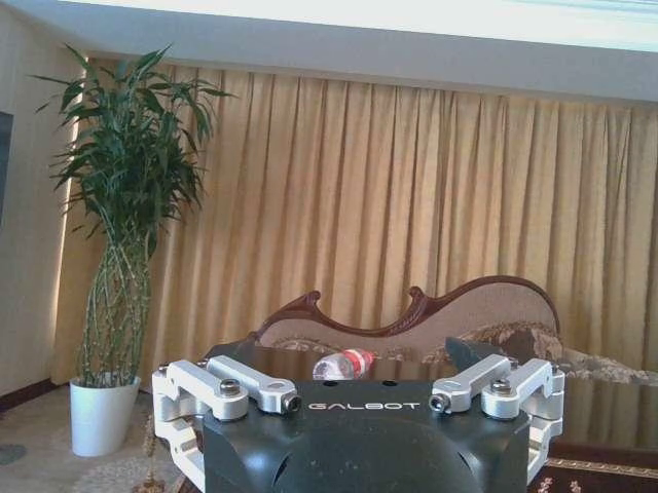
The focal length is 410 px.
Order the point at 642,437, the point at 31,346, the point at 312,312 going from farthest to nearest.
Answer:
the point at 31,346
the point at 312,312
the point at 642,437

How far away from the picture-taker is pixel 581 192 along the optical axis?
2850 mm

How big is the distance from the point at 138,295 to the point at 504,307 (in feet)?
6.485

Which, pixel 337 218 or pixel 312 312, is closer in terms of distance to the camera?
pixel 312 312

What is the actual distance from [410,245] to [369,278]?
1.184 ft

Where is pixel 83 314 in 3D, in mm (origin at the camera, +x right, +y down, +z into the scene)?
(-1686, 436, 2752)

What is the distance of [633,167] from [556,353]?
1.786 m

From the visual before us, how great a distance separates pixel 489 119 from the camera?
2879 mm

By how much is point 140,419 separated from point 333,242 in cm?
162.3

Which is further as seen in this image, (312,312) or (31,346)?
(31,346)

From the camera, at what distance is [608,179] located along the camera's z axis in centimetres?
284.5

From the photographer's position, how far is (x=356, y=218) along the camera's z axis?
110.74 inches

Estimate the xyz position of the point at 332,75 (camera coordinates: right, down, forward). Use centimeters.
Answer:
(1.3, -121.3, 279.2)

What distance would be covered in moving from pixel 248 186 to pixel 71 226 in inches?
49.48

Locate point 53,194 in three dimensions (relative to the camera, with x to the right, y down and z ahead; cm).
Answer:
(-183.4, -37.4, 267.0)

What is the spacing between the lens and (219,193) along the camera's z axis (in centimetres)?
283.1

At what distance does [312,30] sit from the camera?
2.134 metres

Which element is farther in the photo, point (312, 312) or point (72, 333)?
point (72, 333)

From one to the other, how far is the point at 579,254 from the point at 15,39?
377.1 centimetres

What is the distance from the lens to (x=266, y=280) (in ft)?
9.228

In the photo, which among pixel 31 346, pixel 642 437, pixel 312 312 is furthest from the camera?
pixel 31 346

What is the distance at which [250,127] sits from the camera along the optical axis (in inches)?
112.19

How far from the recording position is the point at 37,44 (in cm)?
242.5
